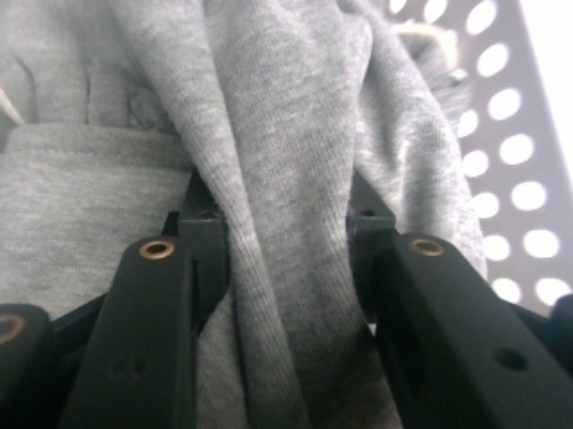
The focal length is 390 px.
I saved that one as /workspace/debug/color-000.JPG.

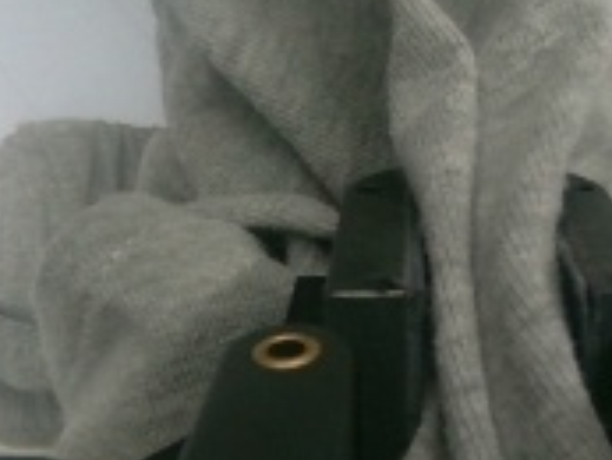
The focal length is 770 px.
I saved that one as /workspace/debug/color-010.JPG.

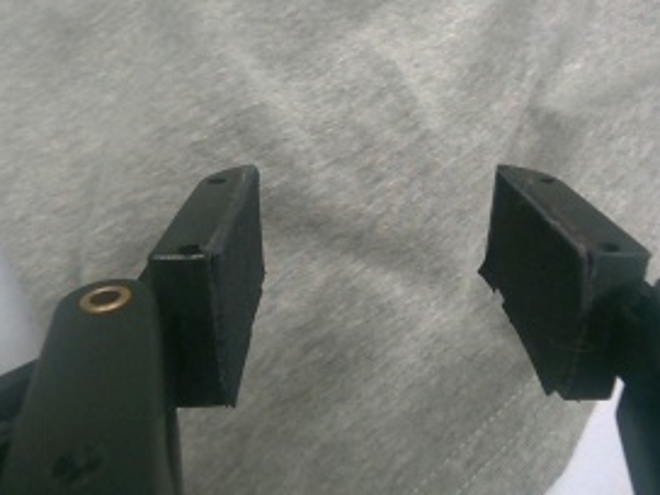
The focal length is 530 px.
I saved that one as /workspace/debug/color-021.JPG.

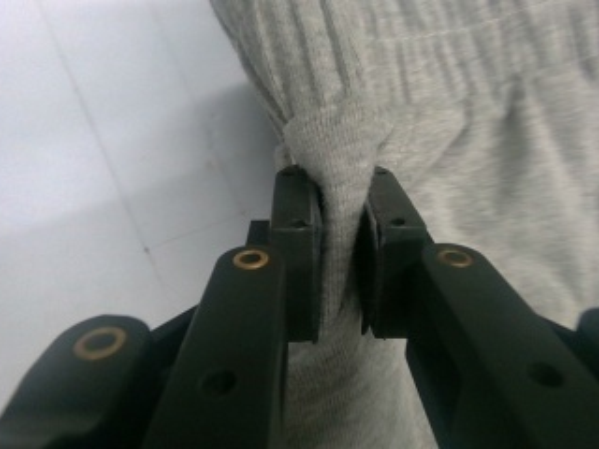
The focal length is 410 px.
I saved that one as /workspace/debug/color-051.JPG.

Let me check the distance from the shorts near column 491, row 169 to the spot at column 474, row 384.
9.9 cm

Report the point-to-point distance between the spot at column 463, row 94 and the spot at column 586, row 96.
5.5 cm

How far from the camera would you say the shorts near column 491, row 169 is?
13.6 cm

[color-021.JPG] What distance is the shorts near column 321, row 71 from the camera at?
16.3 cm

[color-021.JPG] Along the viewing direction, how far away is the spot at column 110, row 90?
15.3 cm

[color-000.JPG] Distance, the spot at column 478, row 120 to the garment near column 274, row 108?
8.4 cm

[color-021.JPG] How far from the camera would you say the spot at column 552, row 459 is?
13.2 cm

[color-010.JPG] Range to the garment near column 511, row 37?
9.4 cm

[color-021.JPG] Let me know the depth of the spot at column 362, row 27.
17.5 cm

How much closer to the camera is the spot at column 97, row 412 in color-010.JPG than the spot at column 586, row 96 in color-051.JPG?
6.4 cm

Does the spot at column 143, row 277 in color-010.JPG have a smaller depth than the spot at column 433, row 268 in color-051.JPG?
No

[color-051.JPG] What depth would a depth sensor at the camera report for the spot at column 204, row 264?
12.3 cm

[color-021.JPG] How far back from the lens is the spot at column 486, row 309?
14.2 cm

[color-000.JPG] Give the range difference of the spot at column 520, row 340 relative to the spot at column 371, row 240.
-2.7 cm

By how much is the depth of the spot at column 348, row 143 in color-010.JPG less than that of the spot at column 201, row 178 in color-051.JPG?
2.8 cm

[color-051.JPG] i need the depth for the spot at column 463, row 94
14.0 cm

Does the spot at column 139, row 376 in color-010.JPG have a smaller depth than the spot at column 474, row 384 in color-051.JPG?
No

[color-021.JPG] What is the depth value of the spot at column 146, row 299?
7.7 cm

